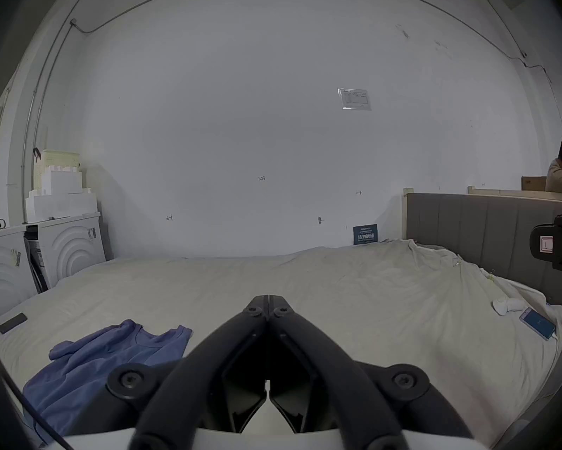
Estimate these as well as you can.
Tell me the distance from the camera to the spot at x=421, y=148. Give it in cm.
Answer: 117.7 cm.
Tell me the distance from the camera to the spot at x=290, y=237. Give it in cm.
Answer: 123.4 cm.
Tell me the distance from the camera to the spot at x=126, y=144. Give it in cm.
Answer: 109.5 cm.
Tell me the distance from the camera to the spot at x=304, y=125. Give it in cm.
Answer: 113.4 cm.
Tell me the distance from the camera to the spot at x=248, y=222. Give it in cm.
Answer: 121.3 cm.
